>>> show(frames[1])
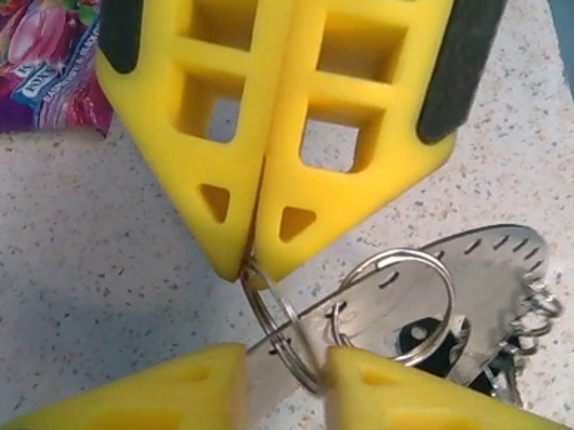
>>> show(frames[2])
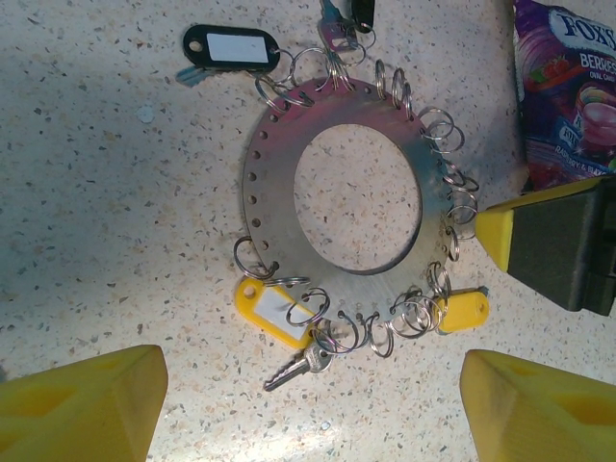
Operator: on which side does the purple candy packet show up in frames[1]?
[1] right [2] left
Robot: [2]
